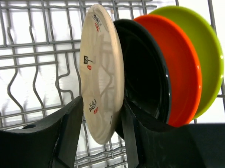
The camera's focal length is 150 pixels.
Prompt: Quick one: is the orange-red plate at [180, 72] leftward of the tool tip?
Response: Nope

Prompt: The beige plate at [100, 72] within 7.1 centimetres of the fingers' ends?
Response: Yep

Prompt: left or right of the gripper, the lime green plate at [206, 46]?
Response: Right

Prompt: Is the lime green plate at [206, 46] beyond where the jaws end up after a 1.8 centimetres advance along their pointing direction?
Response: Yep

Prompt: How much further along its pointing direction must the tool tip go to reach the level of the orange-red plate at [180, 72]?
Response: About 15 millimetres

